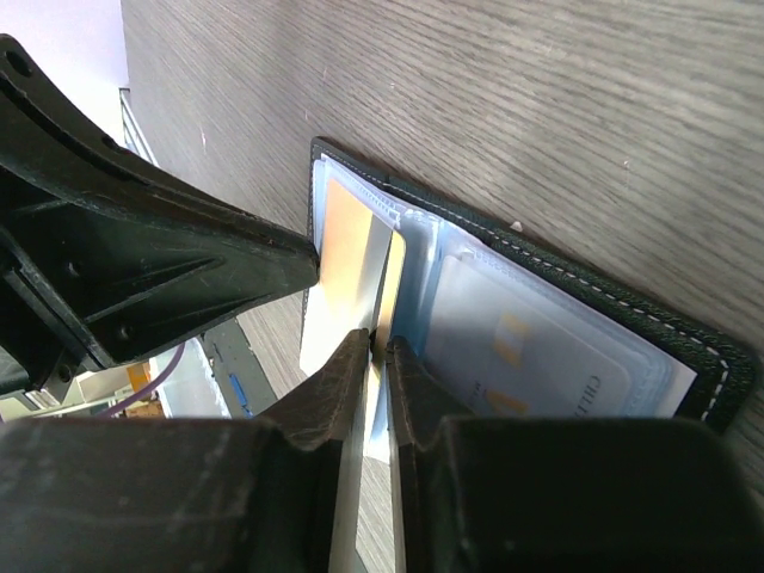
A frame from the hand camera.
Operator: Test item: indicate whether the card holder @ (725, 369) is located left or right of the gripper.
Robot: It's right for the card holder @ (725, 369).
